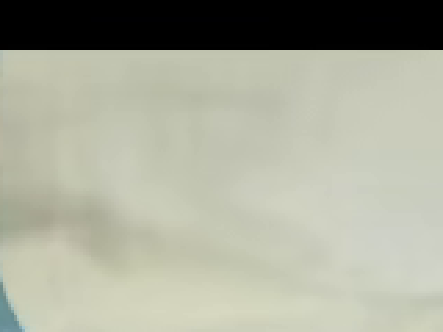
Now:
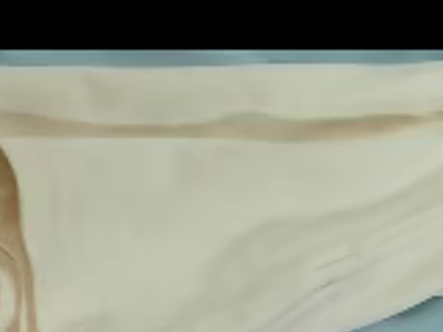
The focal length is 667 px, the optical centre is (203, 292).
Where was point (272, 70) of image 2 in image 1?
out of view
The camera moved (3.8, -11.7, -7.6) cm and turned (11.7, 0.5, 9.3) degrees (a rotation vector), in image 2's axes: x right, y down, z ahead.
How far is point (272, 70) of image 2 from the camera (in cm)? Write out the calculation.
Match in image 1: out of view, so can't triangulate
Depth by eye ≈ 29.5 cm
